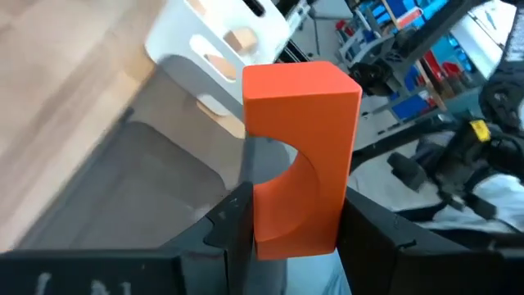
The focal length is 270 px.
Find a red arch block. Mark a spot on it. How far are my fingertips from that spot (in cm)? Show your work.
Where the fingertips would meet: at (288, 196), depth: about 11.0 cm
Red arch block: at (303, 97), depth: about 6.7 cm
Ahead = object depth - fingertip depth = 6.7 - 11.0 = -4.3 cm
Right of the fingertips: about 0.0 cm
Down from the fingertips: about -3.2 cm
Total distance = sqrt(ahead^2 + right^2 + down^2) = sqrt((-4.3)^2 + 0.0^2 + (-3.2)^2) = 5.4 cm
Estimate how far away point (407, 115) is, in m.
3.66
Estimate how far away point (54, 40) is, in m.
0.21
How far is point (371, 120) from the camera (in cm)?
366.3
